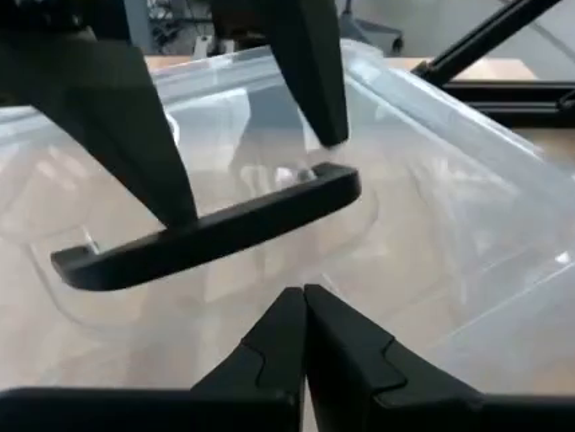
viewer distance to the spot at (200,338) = 11.2in
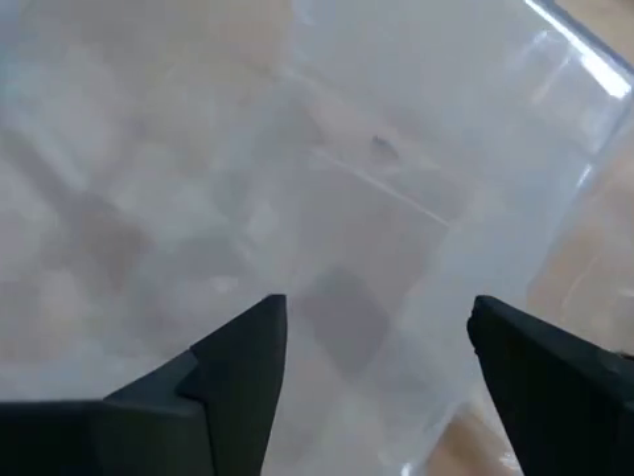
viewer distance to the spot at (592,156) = 9.5in
